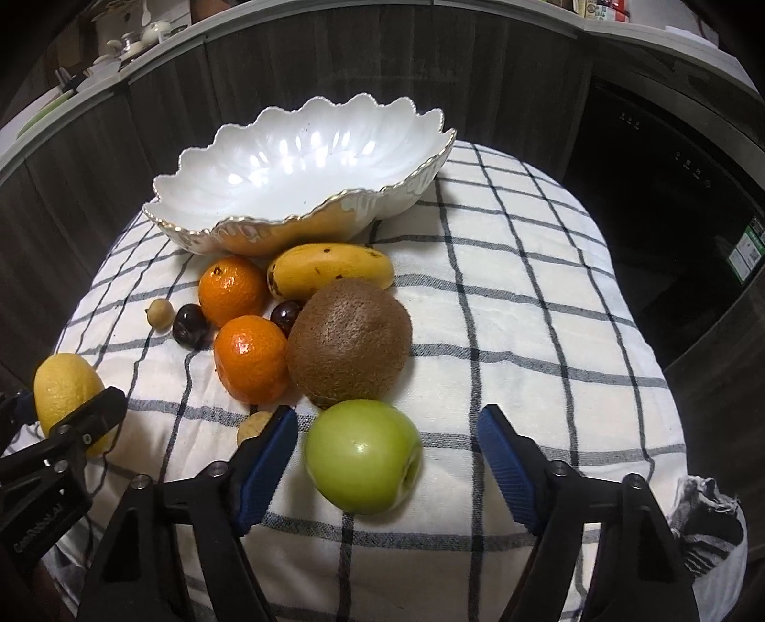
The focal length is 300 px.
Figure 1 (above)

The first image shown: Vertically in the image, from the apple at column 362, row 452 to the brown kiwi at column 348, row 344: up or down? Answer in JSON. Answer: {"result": "up"}
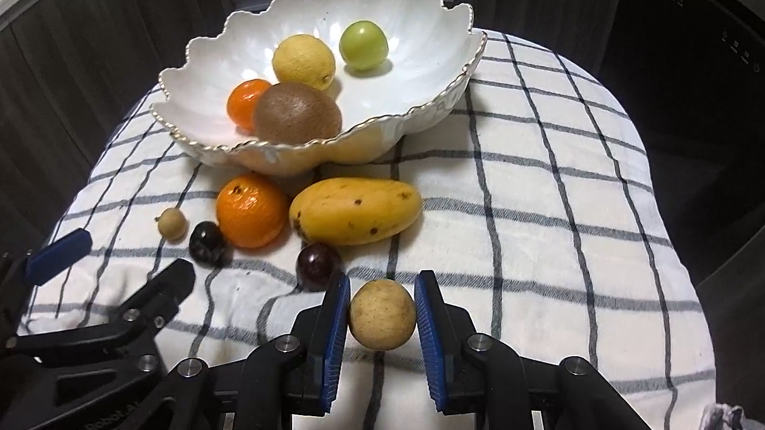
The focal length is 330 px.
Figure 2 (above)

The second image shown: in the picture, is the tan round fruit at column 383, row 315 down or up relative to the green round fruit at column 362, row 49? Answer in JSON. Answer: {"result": "down"}
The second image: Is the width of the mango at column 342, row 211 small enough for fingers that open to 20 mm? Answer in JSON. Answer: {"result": false}
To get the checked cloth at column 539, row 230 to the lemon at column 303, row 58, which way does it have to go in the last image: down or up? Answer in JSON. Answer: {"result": "up"}
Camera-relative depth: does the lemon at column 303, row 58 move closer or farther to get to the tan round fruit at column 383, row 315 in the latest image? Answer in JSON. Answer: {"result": "closer"}
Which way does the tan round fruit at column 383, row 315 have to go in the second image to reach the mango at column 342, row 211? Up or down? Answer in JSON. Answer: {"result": "up"}
